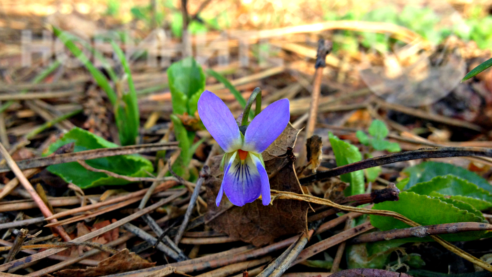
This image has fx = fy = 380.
> Next: overall length of the purple petal located at (219, 121).
1.2 cm, roughly.
> Compared to 1 cm, is the dry brown leaf located at (255, 212) wider?
Yes.
> How far is the purple petal located at (219, 121) away from the lower petal located at (225, 174)?
Approximately 0.9 cm.
> Give an estimate of the overall length of the violet flower.
Somewhere around 2.0 cm.
